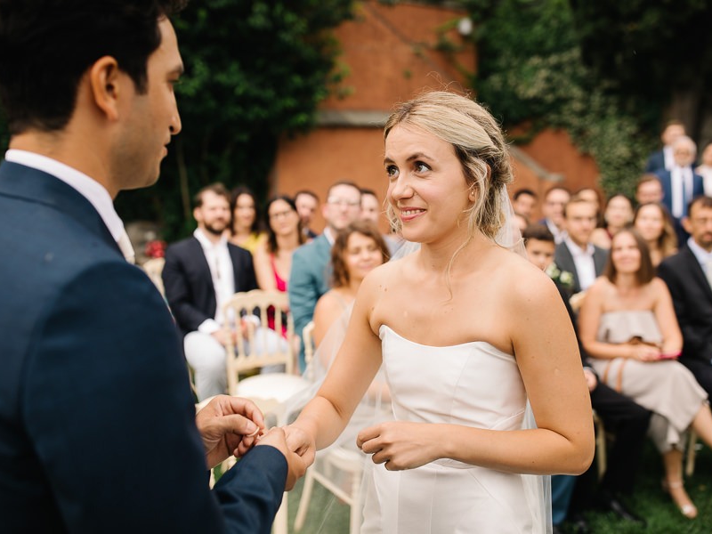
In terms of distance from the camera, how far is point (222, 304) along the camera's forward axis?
549 cm

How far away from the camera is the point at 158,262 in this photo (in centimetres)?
697

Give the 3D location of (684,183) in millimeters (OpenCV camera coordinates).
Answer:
(4385, -1110, 7377)

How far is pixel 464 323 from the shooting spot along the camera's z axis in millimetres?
1697

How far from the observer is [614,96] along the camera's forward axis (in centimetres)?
1398

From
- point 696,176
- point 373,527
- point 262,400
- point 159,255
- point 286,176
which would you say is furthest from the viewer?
point 286,176

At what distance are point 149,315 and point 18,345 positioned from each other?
176mm

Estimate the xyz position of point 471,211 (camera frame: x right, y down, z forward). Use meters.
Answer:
(0.36, -0.17, 1.74)

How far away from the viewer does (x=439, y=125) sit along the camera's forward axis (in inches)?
65.2

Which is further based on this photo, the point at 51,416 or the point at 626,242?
the point at 626,242

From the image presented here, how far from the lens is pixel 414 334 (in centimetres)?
179

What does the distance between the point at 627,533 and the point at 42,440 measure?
3630 mm

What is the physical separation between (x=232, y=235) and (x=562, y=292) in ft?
14.8

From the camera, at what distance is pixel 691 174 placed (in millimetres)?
7375

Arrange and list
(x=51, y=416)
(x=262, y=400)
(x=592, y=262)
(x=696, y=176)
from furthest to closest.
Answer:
1. (x=696, y=176)
2. (x=592, y=262)
3. (x=262, y=400)
4. (x=51, y=416)

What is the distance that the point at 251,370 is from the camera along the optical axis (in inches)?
209

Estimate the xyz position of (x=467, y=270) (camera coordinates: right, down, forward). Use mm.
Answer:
(356, 10, 1780)

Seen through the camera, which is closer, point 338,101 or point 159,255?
point 159,255

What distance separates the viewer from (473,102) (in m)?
1.78

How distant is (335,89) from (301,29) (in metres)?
2.11

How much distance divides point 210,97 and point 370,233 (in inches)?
331

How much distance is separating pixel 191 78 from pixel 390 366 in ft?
34.7

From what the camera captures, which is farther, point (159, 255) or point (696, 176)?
point (159, 255)
